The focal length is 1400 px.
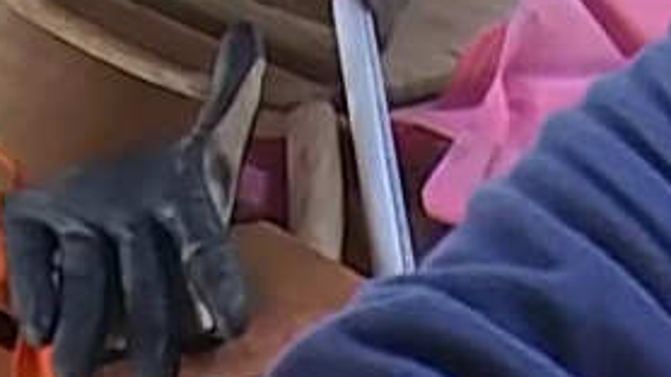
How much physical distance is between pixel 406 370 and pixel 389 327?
1.3 centimetres

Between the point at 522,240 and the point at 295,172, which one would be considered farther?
the point at 295,172

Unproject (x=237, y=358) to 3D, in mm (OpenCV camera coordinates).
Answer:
(-44, 77, 637)

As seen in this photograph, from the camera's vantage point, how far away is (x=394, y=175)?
71.1 cm

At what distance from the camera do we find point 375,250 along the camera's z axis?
2.257 ft

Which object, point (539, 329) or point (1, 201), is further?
point (1, 201)

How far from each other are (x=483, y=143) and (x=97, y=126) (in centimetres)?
20.7

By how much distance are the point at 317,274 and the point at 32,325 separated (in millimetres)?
129

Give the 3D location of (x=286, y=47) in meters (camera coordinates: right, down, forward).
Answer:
(-0.029, -0.083, 0.836)

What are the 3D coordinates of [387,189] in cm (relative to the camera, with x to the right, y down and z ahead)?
(2.6, 0.1, 70.7)

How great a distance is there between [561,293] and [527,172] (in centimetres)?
4.5

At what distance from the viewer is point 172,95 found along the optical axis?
72.4 centimetres

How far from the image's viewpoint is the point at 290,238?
671mm

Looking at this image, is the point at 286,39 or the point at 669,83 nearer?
the point at 669,83

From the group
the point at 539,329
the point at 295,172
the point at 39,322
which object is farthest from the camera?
the point at 295,172

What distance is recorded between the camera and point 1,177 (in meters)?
0.694

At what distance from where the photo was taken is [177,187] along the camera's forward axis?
2.169 feet

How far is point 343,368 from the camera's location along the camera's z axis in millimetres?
287

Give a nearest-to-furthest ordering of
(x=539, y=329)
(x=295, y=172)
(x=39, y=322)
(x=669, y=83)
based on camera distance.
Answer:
(x=539, y=329) < (x=669, y=83) < (x=39, y=322) < (x=295, y=172)

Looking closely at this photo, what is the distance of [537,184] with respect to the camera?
33.0 centimetres

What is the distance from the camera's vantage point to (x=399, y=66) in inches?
31.53

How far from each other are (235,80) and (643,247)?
0.392m

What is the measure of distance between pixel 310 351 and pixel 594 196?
7.7cm
